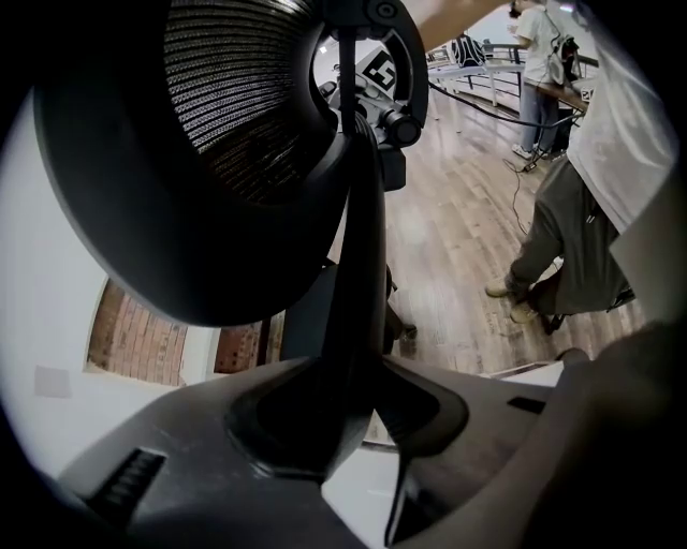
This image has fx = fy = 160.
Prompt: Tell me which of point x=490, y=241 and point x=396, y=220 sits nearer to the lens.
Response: point x=490, y=241

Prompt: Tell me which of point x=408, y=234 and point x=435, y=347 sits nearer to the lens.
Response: point x=435, y=347

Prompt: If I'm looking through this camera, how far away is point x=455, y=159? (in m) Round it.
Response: 1.3

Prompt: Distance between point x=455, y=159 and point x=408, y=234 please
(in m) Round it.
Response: 1.2

